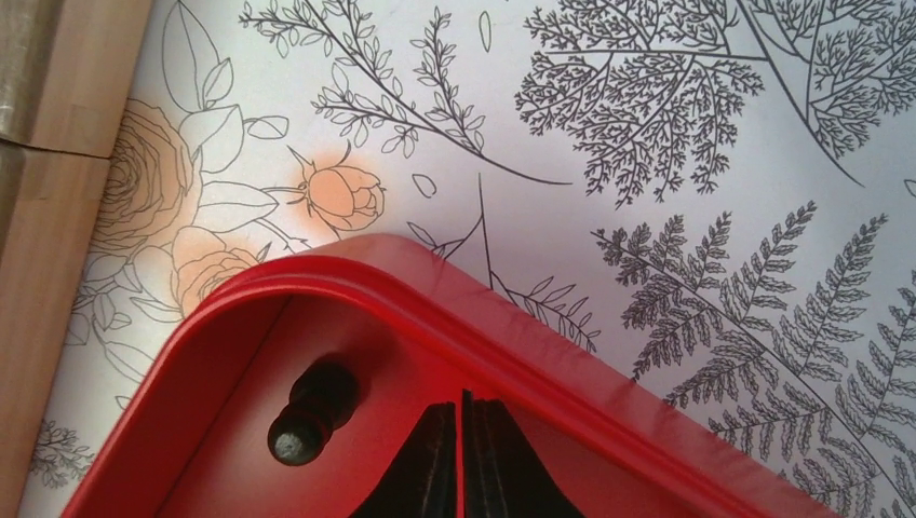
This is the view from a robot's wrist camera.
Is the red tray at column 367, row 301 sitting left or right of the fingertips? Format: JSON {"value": "left"}
